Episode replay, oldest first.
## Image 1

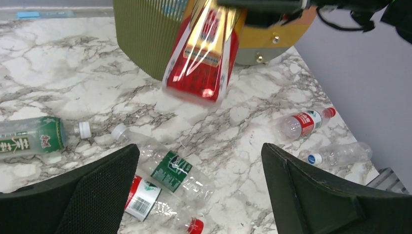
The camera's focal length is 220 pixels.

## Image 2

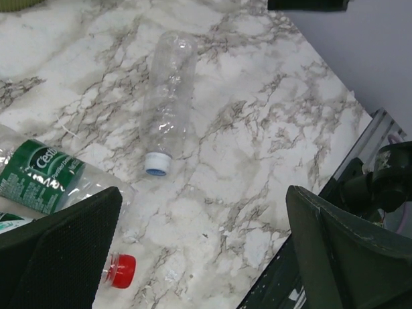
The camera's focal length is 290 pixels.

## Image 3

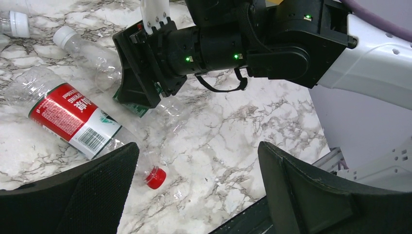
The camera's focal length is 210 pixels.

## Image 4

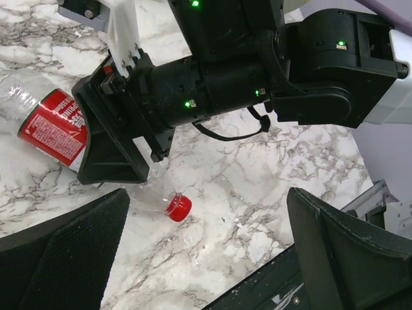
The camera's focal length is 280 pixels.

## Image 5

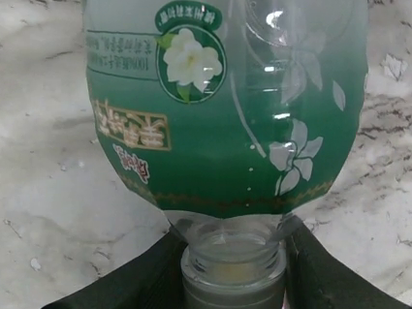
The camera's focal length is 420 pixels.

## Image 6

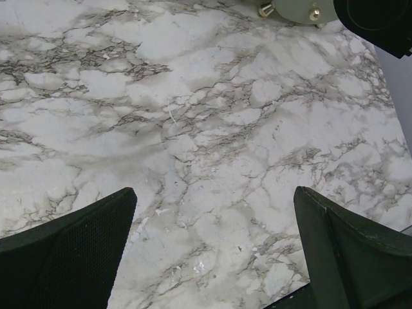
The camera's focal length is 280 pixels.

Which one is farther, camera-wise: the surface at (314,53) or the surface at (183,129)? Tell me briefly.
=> It would be the surface at (314,53).
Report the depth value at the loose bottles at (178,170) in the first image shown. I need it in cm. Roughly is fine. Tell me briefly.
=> Roughly 40 centimeters.
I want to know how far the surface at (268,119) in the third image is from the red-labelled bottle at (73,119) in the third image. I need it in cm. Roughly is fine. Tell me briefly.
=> Around 46 centimeters.
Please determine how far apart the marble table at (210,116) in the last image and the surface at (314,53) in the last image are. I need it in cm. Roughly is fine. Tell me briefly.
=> About 30 centimeters apart.
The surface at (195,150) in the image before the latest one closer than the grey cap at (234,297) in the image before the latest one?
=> yes
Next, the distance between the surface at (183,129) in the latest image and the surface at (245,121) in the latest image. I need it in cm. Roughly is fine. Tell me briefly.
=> About 11 centimeters.
